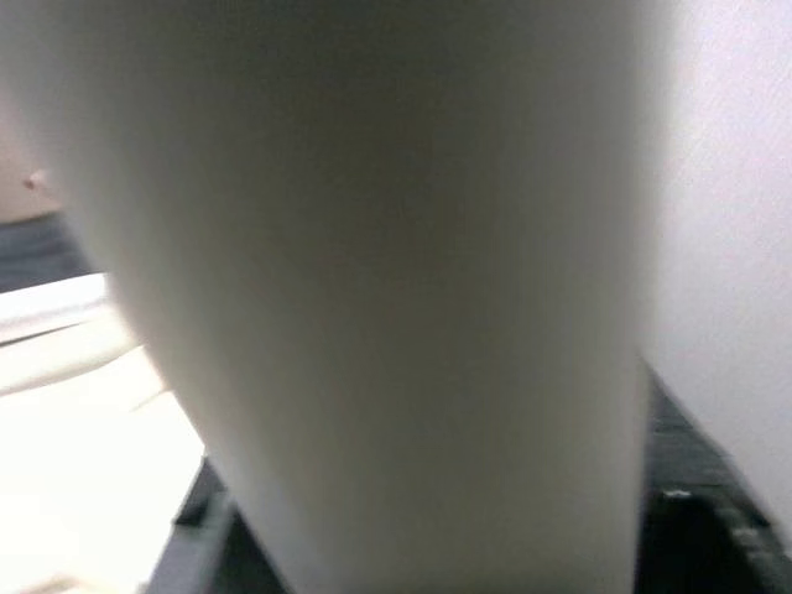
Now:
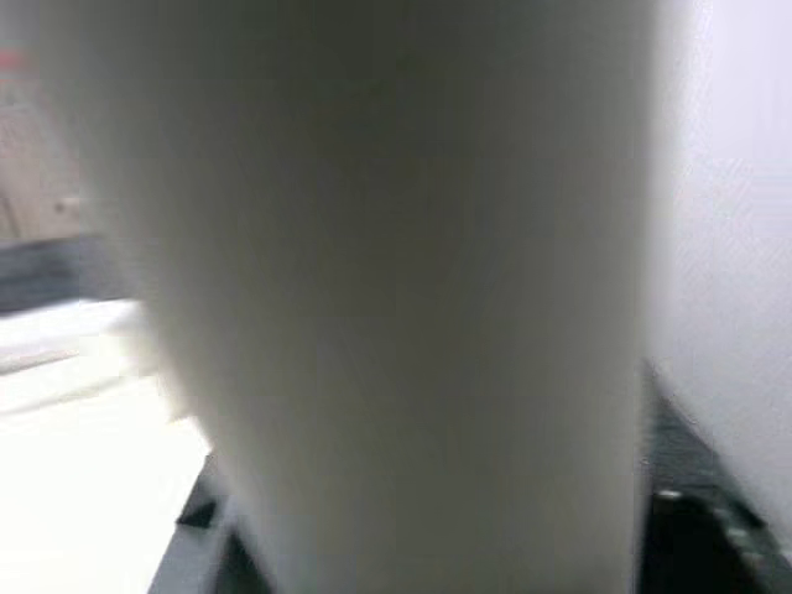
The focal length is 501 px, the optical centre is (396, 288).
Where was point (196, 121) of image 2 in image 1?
out of view
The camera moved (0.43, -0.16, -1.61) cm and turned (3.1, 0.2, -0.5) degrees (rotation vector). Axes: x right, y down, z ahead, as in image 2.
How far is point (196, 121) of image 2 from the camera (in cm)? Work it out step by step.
Same point in image 1: out of view, so can't triangulate
Estimated depth ≈ 4.2 cm
